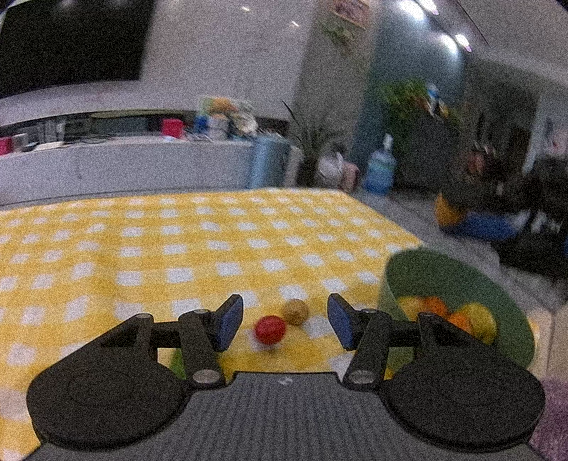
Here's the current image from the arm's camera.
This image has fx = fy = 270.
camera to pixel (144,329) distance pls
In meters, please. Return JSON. {"value_m": 0.081}
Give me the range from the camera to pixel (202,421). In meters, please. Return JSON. {"value_m": 0.044}
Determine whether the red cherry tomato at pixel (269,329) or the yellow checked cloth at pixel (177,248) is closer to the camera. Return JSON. {"value": "red cherry tomato"}
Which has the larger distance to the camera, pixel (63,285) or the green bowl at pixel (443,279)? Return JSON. {"value": "green bowl at pixel (443,279)"}
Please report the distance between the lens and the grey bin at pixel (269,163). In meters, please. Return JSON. {"value_m": 1.577}
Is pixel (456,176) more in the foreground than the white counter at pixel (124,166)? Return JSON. {"value": false}
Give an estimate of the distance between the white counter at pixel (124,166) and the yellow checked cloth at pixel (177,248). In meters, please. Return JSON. {"value_m": 1.348}
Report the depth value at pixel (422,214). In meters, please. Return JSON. {"value_m": 2.197}
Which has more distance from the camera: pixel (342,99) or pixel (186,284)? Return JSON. {"value": "pixel (342,99)"}
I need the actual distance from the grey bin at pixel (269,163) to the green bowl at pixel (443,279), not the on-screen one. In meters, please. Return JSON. {"value_m": 1.409}
